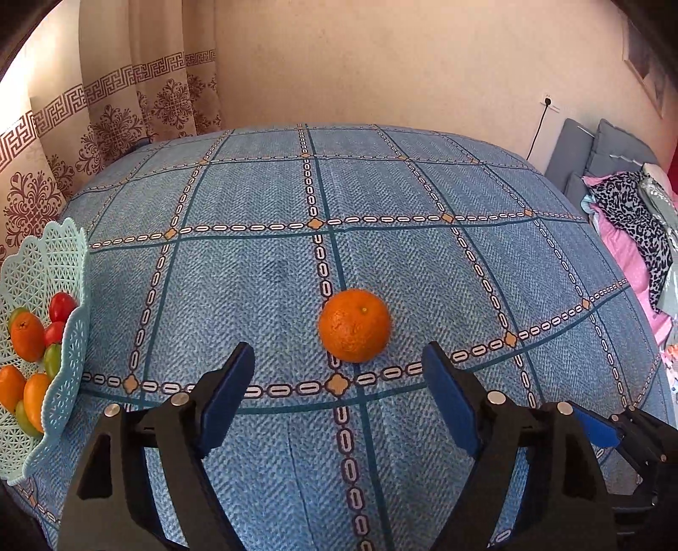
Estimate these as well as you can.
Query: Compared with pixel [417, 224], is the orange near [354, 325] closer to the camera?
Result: Yep
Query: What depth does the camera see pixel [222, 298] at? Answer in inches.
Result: 6.3 in
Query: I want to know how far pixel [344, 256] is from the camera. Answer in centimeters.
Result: 19.3 cm
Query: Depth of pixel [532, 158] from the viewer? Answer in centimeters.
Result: 101.2 cm
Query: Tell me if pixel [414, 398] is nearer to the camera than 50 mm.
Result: Nope
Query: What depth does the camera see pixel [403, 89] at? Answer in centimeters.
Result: 81.8 cm
